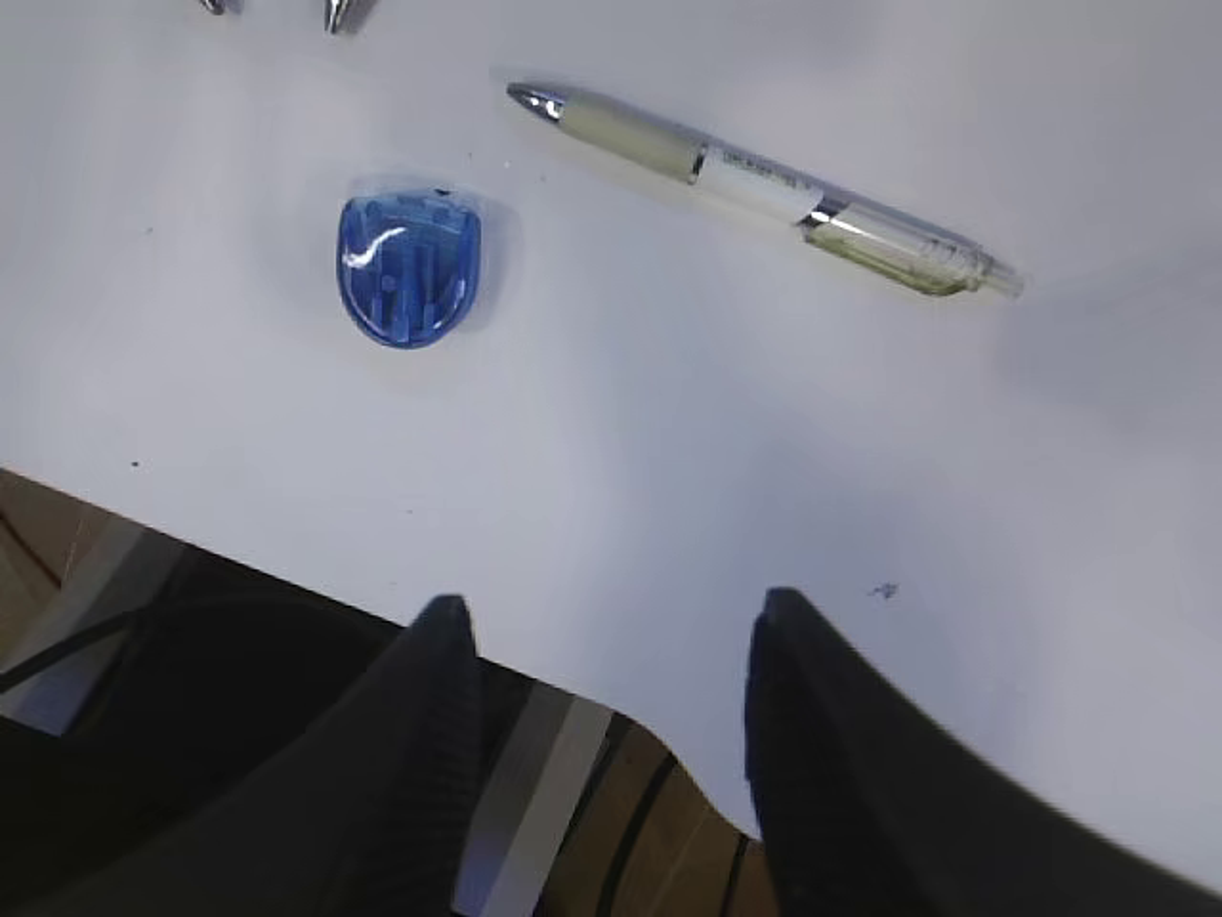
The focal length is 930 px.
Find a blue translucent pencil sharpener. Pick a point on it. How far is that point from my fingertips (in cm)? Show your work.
Where the fingertips would meet: pixel (605, 618), depth: about 12.1 cm
Blue translucent pencil sharpener: pixel (409, 247), depth: about 25.3 cm
Ahead = object depth - fingertip depth = 25.3 - 12.1 = 13.2 cm
Right of the fingertips: about -5.4 cm
Down from the fingertips: about -7.3 cm
Distance = sqrt(ahead^2 + right^2 + down^2) = sqrt(13.2^2 + (-5.4)^2 + (-7.3)^2) = 16.0 cm
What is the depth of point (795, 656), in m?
0.097
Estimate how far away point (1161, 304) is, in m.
0.263
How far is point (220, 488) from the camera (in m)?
0.290
